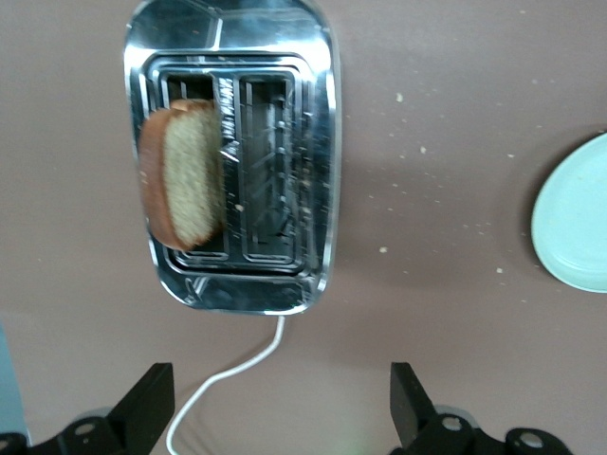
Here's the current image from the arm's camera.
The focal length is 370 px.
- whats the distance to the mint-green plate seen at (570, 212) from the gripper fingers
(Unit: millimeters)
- Looks like 422 millimeters.
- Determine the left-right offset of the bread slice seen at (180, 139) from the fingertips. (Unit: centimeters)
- 7.4 centimeters to the left or so.
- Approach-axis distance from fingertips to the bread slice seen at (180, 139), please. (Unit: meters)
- Around 0.093 meters forward.
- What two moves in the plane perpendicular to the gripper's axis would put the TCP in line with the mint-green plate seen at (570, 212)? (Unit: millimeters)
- It's 319 millimeters to the right and 61 millimeters up in the gripper's frame.
